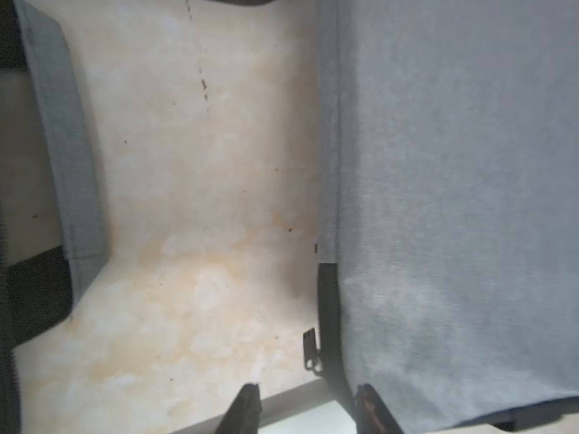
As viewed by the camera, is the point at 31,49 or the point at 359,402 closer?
the point at 359,402

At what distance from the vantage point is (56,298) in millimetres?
143

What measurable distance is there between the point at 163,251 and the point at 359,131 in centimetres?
12.6

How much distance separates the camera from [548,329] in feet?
0.466

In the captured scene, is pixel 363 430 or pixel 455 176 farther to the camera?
pixel 455 176

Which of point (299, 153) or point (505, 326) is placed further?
point (299, 153)

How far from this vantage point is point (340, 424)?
0.591ft

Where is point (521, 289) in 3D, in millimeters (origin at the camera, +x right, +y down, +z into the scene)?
(120, 35, 140)

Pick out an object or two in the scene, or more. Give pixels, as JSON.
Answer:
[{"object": "black zipper band", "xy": [326, 309]}]

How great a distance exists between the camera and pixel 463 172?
13.7cm

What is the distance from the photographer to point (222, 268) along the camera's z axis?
0.173 metres

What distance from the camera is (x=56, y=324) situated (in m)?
0.143

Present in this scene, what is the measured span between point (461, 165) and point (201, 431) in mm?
199

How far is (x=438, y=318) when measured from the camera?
0.127m

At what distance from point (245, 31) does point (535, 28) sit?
6.75 inches

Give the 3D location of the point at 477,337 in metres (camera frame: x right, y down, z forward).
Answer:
(0.091, 0.055, 0.131)

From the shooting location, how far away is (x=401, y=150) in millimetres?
131

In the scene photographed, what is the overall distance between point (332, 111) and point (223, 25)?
111mm
